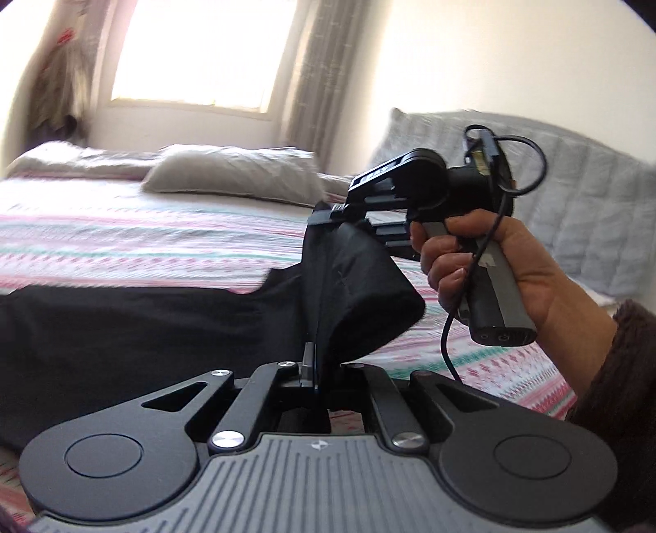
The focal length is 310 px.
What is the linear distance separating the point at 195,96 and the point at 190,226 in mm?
2204

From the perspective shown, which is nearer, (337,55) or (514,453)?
(514,453)

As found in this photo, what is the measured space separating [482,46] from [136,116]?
8.108ft

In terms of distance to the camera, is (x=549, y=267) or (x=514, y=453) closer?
(x=514, y=453)

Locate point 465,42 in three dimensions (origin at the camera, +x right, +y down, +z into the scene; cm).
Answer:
(90.0, -144.9, 125.3)

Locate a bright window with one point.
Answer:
(197,53)

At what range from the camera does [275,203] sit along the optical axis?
3.175ft

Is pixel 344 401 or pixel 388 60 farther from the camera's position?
pixel 388 60

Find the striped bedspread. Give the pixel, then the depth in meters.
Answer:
(123,246), 0.423 meters

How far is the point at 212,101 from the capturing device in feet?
7.048

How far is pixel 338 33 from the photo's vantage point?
6.939 feet

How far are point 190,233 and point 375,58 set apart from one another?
8.040ft

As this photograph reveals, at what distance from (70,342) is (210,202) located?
0.672 meters

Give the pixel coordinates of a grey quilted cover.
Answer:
(574, 204)

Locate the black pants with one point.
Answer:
(163, 328)

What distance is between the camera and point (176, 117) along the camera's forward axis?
200.2 cm

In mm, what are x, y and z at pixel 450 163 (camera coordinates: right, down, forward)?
(682, -602, 1369)

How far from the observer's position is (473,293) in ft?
0.632

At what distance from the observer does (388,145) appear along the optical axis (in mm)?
1792

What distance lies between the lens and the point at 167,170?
853 mm

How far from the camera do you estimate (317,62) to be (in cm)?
218.1
